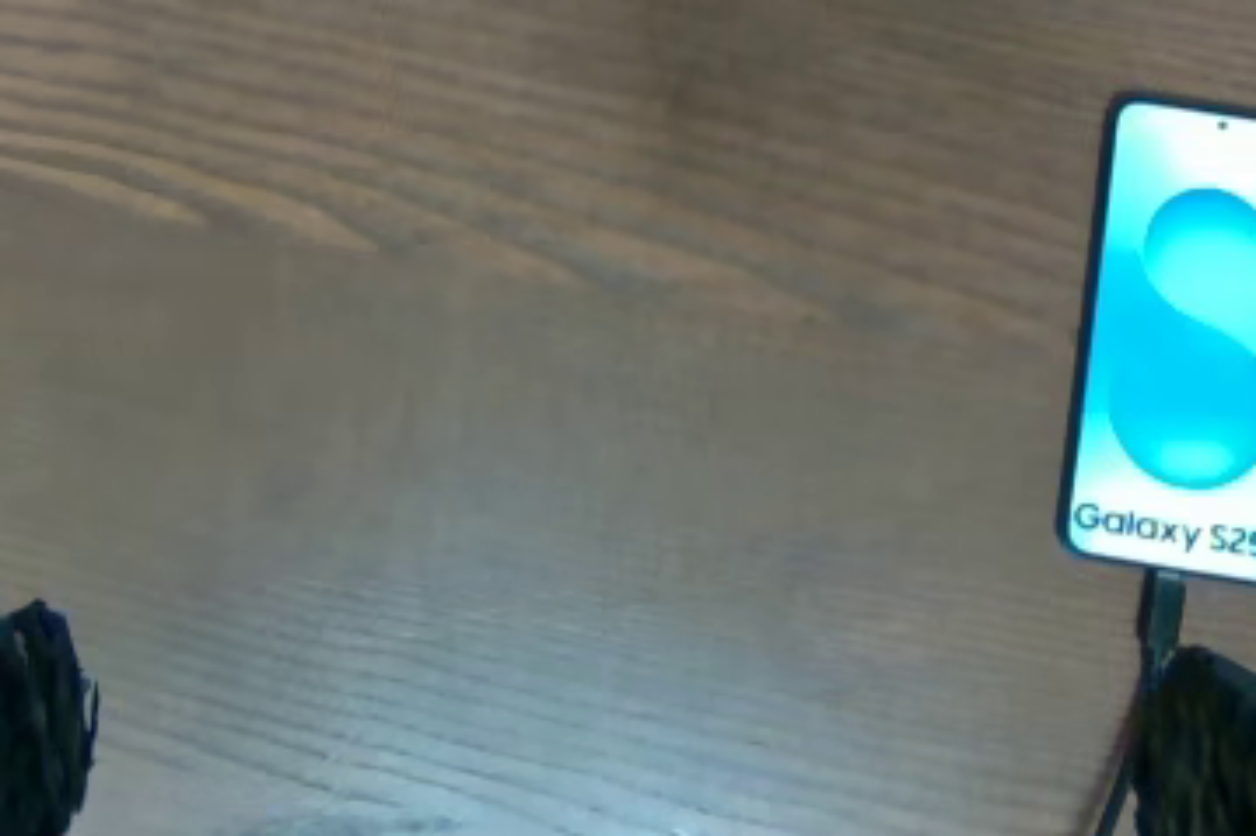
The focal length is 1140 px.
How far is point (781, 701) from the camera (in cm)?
37.4
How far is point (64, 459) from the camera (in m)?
0.385
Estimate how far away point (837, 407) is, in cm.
38.5
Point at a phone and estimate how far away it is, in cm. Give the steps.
Pixel: (1205, 267)
Edge pixels: (1172, 567), (1219, 108)
Span in pixels = sqrt((1219 - 1172)**2 + (567 - 108)**2) = 461 px
True span ~ 15.6 cm
Depth = focal length * true span / span in pixels = 1140 * 15.6 / 461 = 38.6 cm
